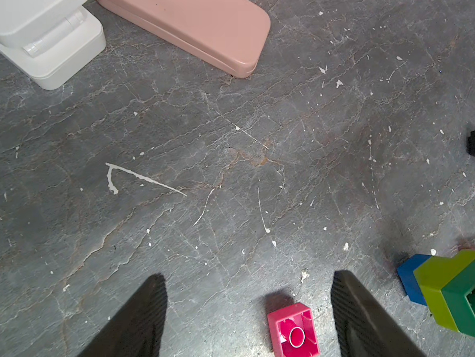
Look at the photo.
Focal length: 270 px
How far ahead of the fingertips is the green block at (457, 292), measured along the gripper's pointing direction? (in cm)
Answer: 6.9
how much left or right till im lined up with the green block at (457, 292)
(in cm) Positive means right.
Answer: 15.6
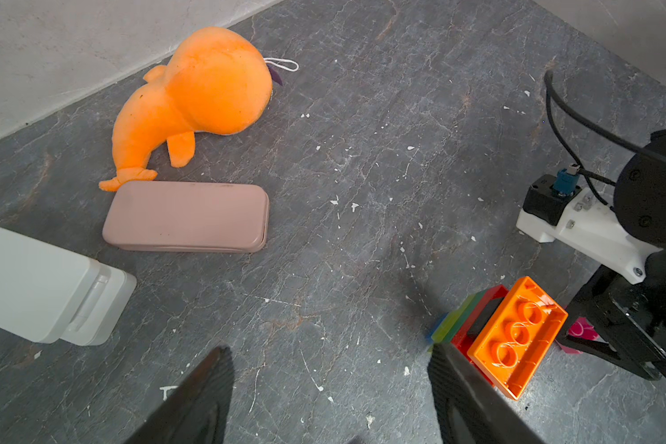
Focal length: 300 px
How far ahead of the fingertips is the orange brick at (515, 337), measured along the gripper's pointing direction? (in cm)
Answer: 6.7
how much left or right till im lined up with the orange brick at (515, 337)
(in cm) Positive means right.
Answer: 11.5
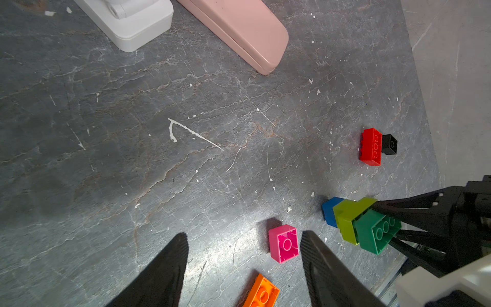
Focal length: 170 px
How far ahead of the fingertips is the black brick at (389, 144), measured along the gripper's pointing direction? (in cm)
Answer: 26.1
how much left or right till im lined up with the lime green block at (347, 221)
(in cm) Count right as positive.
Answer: 13.0
